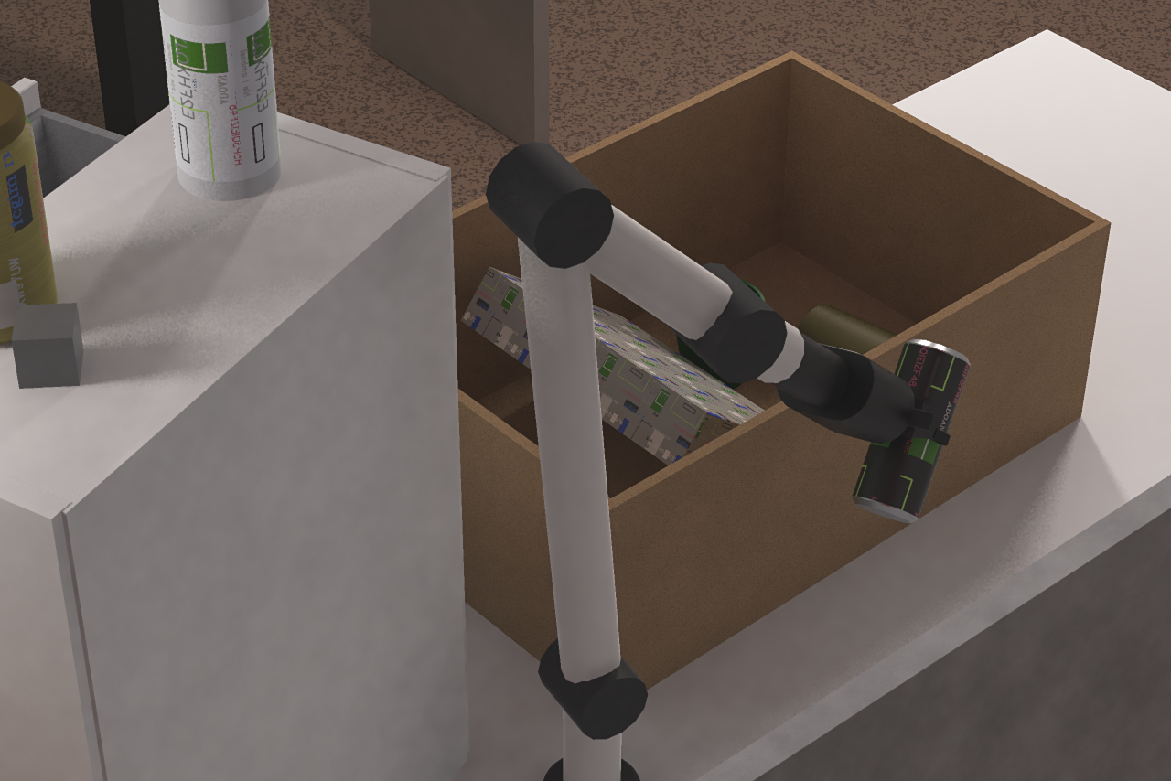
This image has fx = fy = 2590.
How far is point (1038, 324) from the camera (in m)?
2.298
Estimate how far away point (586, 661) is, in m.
1.898
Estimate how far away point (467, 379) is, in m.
2.419
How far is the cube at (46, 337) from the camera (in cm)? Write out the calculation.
True span ≈ 4.9 cm
Edges: (45, 305), (49, 386)
Span in the image = √((49 - 45)² + (386 - 305)²) = 81 px
Distance = focal length × true span / span in the image = 2590 × 4.9 / 81 = 156.7 cm
